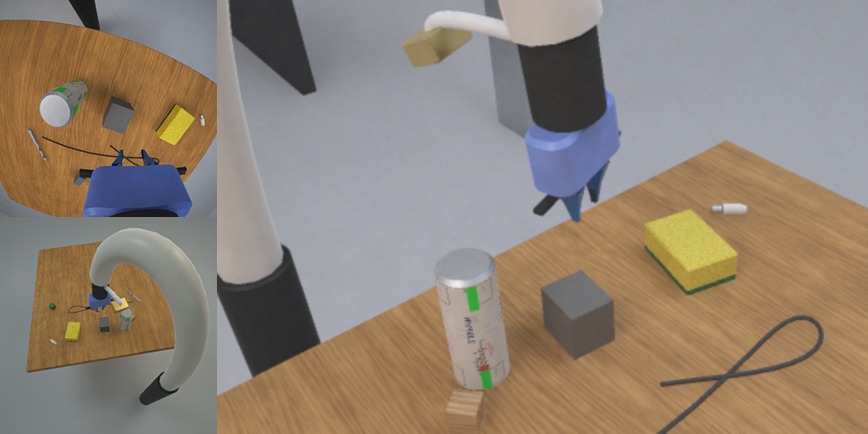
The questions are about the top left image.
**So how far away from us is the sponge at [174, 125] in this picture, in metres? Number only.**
0.281

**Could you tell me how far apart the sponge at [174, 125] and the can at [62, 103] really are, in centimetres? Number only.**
25.8

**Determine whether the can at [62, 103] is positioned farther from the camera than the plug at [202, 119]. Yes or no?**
no

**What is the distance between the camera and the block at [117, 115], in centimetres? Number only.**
25.0

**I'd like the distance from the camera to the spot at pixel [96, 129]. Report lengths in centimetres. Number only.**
32.1

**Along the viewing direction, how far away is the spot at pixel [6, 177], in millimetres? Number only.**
411

